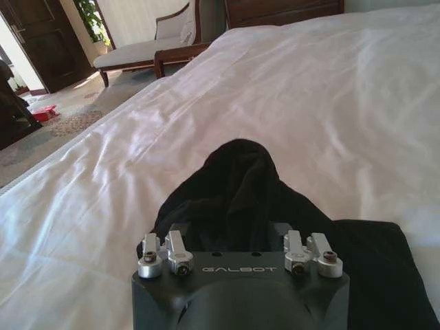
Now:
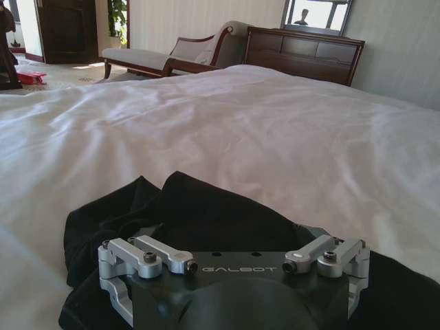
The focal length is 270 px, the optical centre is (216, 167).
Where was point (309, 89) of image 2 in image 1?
[293, 40]
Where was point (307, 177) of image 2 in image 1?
[300, 152]
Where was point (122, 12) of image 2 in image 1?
[94, 13]
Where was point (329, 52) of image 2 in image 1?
out of view
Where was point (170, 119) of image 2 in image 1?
[178, 137]
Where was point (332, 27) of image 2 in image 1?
out of view
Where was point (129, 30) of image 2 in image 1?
[108, 29]
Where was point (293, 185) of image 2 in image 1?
[289, 166]
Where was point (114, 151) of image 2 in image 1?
[147, 188]
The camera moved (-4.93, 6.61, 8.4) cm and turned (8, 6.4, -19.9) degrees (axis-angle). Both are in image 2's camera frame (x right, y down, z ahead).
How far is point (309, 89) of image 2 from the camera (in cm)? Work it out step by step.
In image 1: (293, 40)
Lens distortion: small
Without the rotation = (293, 40) rotated by (-8, -6.4, 19.9) degrees = (288, 112)
Shift in y = 112 - 89 = 23 px
Pixels from centre = 112 - 167 = -55 px
Depth = (focal length * move down - pixels from centre * move ahead) / shift = (270 * 6.61 - (-55) * 8.4) / 23 = (1784.7 - (-462)) / 23 = 2246.7 / 23 = 97.7 cm
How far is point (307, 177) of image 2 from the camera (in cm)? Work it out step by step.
In image 1: (300, 152)
Lens distortion: small
Without the rotation = (300, 152) rotated by (-8, -6.4, 19.9) degrees = (263, 213)
Shift in x = 263 - 307 = -44 px
Pixels from centre = 263 - 216 = 47 px
Depth = (focal length * move right - pixels from centre * move ahead) / shift = (270 * (-4.93) - 47 * 8.4) / (-44) = (-1331.1 - 394.8) / (-44) = -1725.9 / (-44) = 39.2 cm
